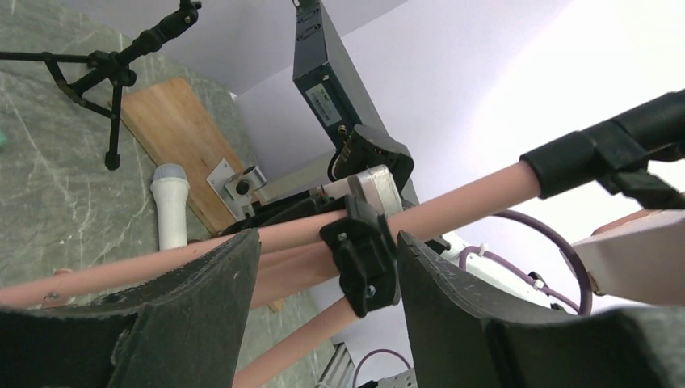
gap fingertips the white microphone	40.0 cm
